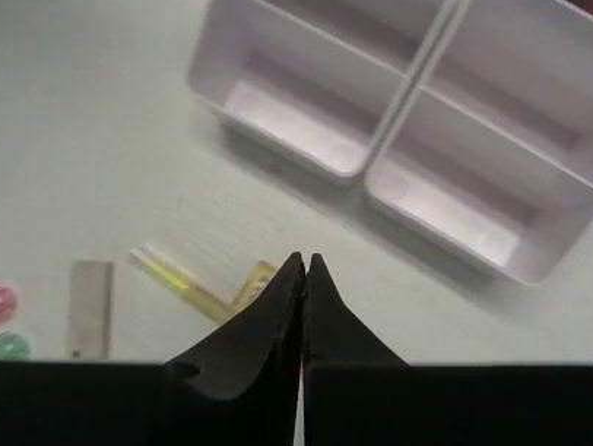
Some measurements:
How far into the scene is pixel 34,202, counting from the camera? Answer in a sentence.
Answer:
It's 34.5 cm away.
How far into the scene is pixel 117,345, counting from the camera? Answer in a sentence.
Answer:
It's 33.6 cm away.
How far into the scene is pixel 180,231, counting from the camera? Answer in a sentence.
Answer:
It's 33.7 cm away.
